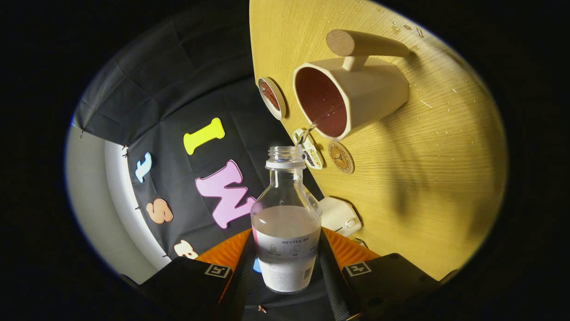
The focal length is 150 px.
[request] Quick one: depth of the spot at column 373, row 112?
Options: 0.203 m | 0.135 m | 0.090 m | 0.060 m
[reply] 0.090 m
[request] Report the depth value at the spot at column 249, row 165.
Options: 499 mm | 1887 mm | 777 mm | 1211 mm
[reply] 777 mm
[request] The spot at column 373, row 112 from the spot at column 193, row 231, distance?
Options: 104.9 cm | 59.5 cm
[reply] 104.9 cm
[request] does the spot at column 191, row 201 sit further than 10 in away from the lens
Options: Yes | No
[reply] Yes
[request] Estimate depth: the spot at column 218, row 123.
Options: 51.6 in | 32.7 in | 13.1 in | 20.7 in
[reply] 32.7 in
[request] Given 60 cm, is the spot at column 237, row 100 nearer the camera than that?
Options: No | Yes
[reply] No
